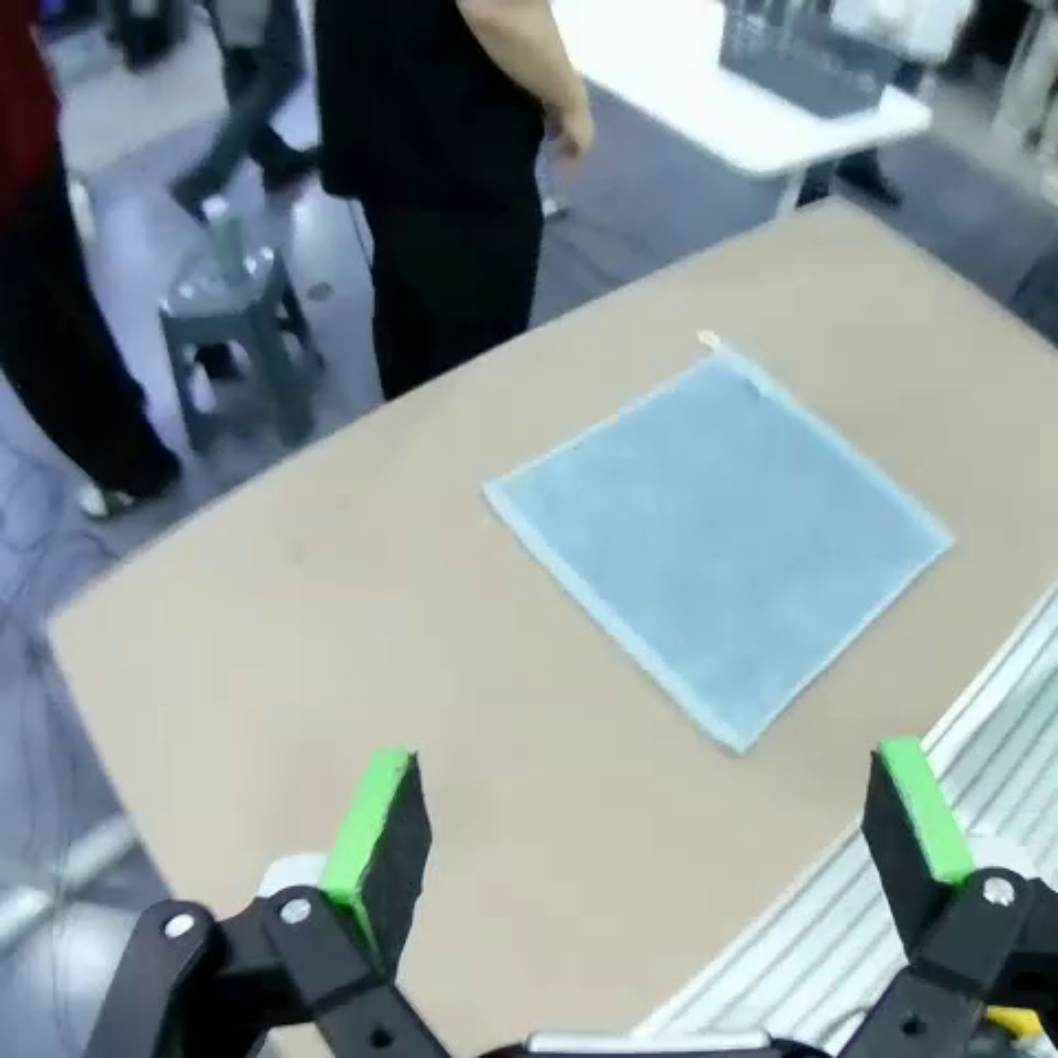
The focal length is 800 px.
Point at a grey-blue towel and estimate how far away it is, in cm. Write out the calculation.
Location: (719, 532)
Opposite edges: (616, 421), (843, 648)
Apparent span = √((843 − 616)² + (648 − 421)²) = 321 px
Actual span ≈ 32.0 cm
Depth = focal length × actual span / apparent span = 800 × 32.0 / 321 = 79.8 cm
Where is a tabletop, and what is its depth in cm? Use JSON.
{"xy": [391, 640], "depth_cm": 64.7}
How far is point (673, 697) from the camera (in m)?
0.655
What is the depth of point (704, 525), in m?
0.754
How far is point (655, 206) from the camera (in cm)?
251.7
